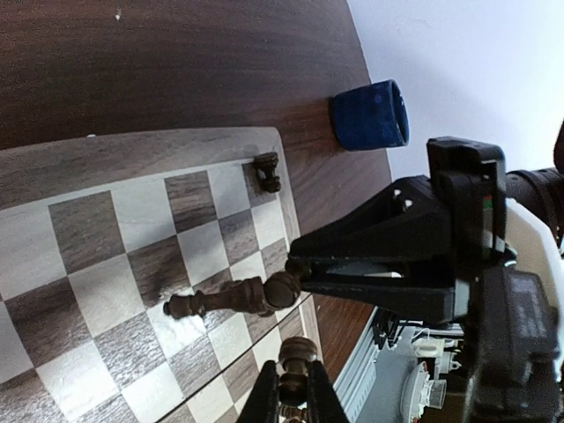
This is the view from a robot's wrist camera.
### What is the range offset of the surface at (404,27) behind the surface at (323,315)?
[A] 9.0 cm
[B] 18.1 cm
[B] 18.1 cm

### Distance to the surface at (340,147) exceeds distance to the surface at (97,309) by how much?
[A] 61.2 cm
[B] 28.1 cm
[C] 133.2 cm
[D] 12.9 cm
[B] 28.1 cm

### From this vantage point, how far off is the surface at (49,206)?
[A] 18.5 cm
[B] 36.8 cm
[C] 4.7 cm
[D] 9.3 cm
[D] 9.3 cm

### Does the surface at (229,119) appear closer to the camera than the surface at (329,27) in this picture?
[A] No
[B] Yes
[B] Yes

